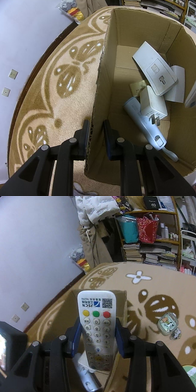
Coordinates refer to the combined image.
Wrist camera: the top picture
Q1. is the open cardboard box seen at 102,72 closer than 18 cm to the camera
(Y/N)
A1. Y

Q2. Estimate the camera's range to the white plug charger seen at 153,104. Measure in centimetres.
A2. About 11.9 cm

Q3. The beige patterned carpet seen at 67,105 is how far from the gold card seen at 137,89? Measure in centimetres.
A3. About 15.5 cm

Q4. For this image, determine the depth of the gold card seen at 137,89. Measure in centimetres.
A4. About 16.9 cm

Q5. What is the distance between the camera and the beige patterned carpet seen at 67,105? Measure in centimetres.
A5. About 20.6 cm

